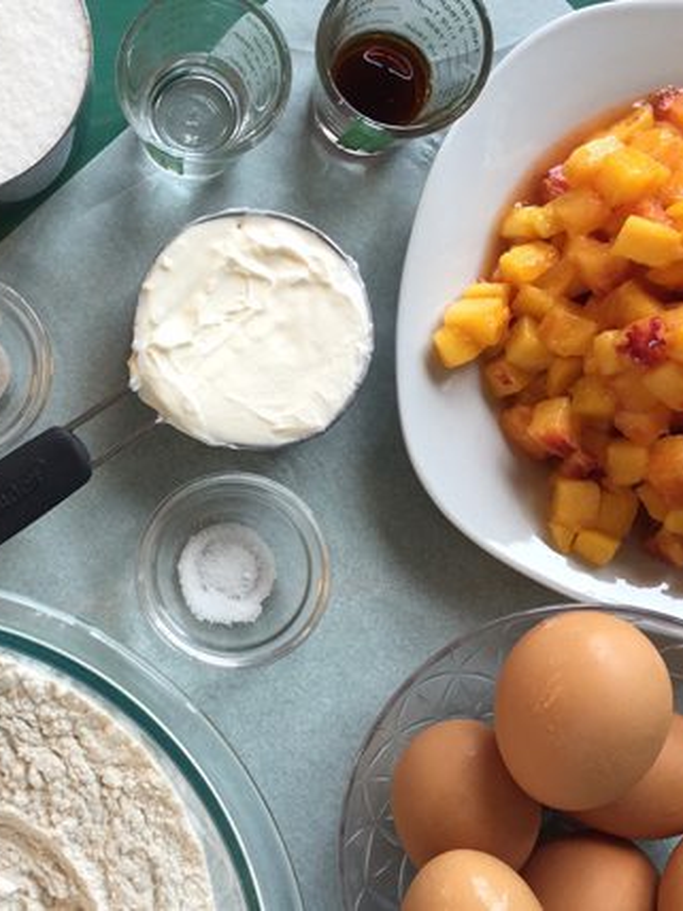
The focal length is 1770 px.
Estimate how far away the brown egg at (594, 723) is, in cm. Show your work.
Edge pixels: (582, 610), (582, 812)
True size ≈ 5.3 cm
Apparent size = 812 − 610 = 202 px
Depth = focal length × true size / apparent size = 1770 × 5.3 / 202 = 46.4 cm
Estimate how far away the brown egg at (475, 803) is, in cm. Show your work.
Edge pixels: (390, 806), (541, 806)
True size ≈ 4.2 cm
Apparent size = 541 − 390 = 151 px
Depth = focal length × true size / apparent size = 1770 × 4.2 / 151 = 49.2 cm
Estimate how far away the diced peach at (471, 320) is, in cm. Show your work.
Edge pixels: (440, 324), (508, 324)
True size ≈ 2.0 cm
Apparent size = 508 − 440 = 68 px
Depth = focal length × true size / apparent size = 1770 × 2.0 / 68 = 52.1 cm
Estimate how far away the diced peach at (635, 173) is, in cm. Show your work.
Edge pixels: (604, 160), (658, 193)
True size ≈ 1.8 cm
Apparent size = √((658 − 604)² + (193 − 160)²) = 63 px
Depth = focal length × true size / apparent size = 1770 × 1.8 / 63 = 50.6 cm
